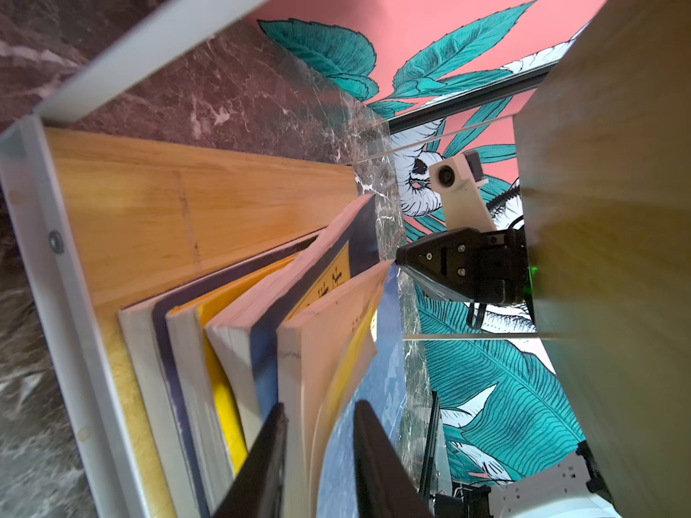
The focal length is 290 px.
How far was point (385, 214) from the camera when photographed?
60.2 cm

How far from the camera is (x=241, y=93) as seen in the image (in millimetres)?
228

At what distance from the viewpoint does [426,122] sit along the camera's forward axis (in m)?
0.748

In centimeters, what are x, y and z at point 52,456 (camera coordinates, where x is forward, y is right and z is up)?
(10.5, -11.4, -7.2)

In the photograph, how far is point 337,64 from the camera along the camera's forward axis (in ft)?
1.322

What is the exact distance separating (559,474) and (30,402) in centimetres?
64.6

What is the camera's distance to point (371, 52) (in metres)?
0.400

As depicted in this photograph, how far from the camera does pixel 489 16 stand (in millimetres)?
405

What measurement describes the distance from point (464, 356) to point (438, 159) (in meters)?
0.505

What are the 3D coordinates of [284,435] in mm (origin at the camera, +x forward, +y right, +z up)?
(83, -18, -47)

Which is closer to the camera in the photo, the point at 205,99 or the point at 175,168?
the point at 175,168

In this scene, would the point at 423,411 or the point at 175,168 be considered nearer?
the point at 175,168

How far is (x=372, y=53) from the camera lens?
1.329 ft

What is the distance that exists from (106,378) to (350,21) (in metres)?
0.378

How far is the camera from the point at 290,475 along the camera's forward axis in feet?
0.317

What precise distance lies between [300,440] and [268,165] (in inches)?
6.05

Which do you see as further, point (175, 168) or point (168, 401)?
point (175, 168)
